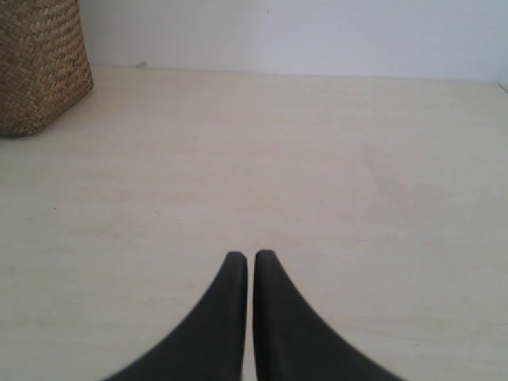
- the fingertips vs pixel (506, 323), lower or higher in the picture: higher
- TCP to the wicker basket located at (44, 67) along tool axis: 37.1 centimeters
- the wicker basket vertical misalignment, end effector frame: 2.8 centimeters up
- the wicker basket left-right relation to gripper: left
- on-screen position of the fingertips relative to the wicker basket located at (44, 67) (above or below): below
